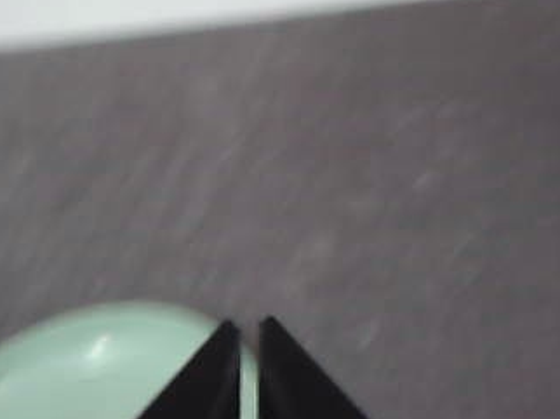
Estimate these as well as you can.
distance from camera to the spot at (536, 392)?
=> Looking through the camera, the spot at (536, 392) is about 39 centimeters away.
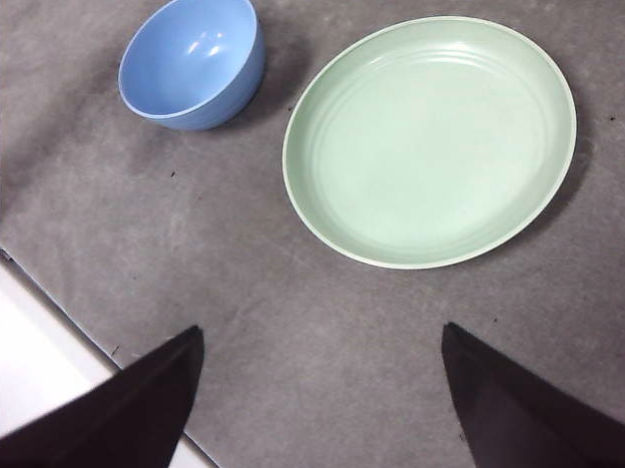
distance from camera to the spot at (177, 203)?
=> Looking through the camera, the spot at (177, 203) is about 40 centimeters away.
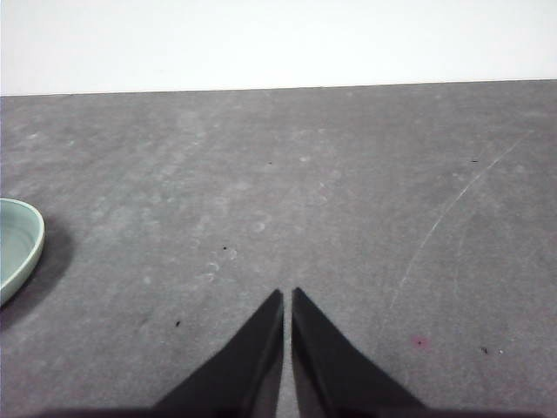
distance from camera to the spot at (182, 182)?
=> Looking through the camera, the spot at (182, 182) is about 43 centimeters away.
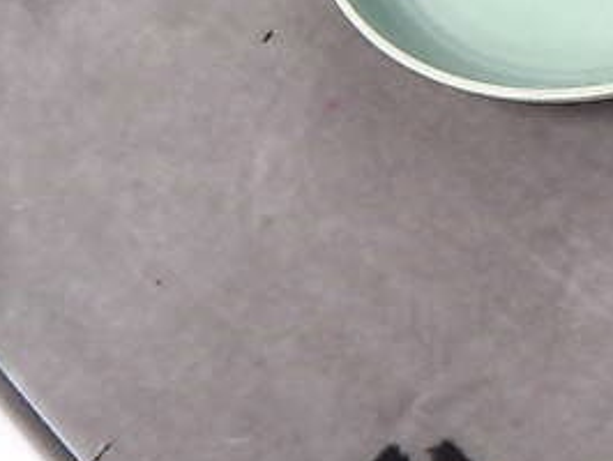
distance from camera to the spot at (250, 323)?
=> Looking through the camera, the spot at (250, 323) is about 34 centimeters away.
